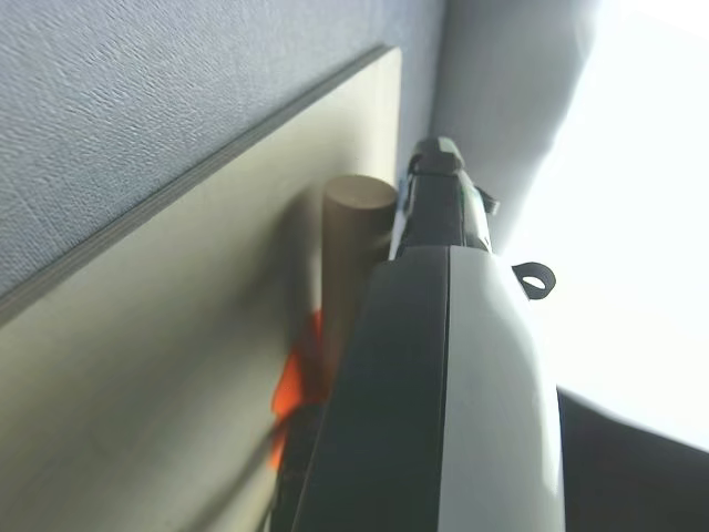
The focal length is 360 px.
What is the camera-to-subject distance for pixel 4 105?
46 mm
